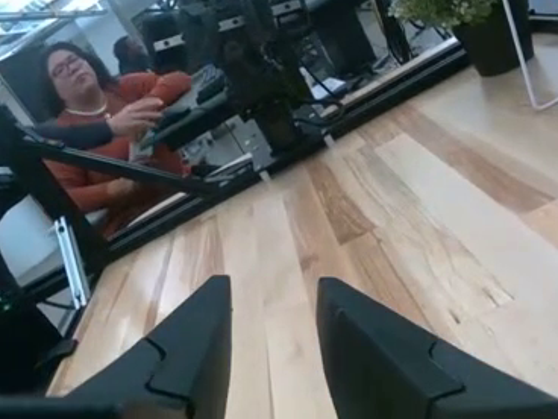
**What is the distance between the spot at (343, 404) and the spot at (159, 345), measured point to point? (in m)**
0.038m

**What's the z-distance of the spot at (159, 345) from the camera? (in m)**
0.070m

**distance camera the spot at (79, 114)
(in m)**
1.567m

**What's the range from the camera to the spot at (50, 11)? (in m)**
3.865m

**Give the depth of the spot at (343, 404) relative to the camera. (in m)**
0.090m

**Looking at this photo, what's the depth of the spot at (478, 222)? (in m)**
0.416m

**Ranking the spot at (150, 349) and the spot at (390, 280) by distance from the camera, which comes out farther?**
the spot at (390, 280)

